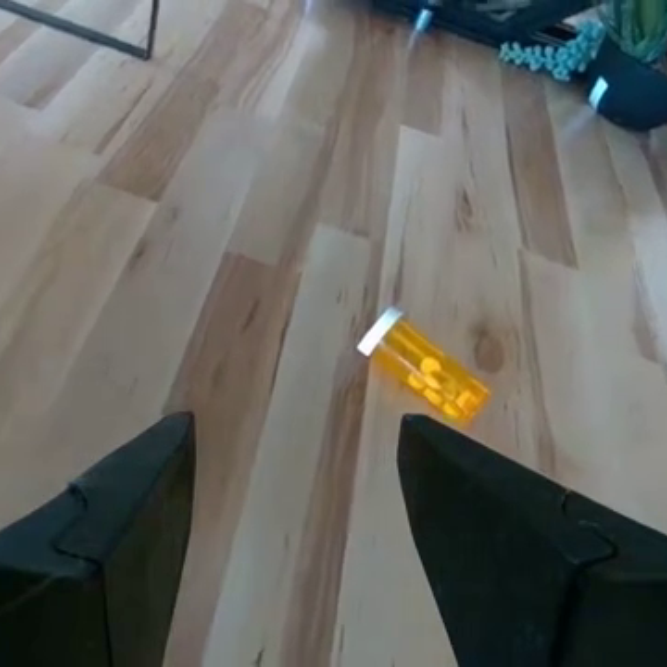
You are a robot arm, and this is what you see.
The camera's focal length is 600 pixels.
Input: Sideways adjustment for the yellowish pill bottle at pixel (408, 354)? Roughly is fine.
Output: right 7 cm
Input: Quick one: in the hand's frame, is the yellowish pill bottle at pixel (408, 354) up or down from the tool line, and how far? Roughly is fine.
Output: down 5 cm
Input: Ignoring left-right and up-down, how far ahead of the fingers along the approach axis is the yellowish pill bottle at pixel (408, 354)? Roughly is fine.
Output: 18 cm
